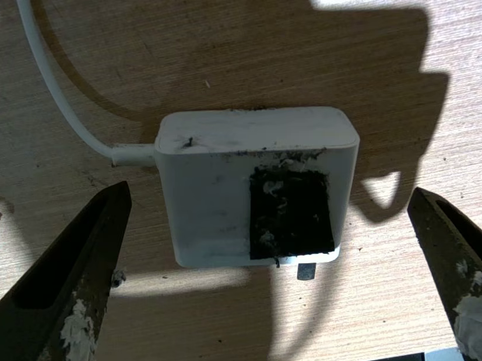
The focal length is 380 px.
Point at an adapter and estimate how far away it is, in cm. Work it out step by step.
Pixel: (256, 186)
Edges: (163, 190), (351, 184)
Size in pixels = sqrt((351 - 163)^2 + (190 - 184)^2) = 188 px
True size: about 5.4 cm
Distance = focal length * true size / size in pixels = 380 * 5.4 / 188 = 10.9 cm
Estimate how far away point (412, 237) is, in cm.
16.6
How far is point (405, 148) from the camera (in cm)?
14.1
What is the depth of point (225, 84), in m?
0.12
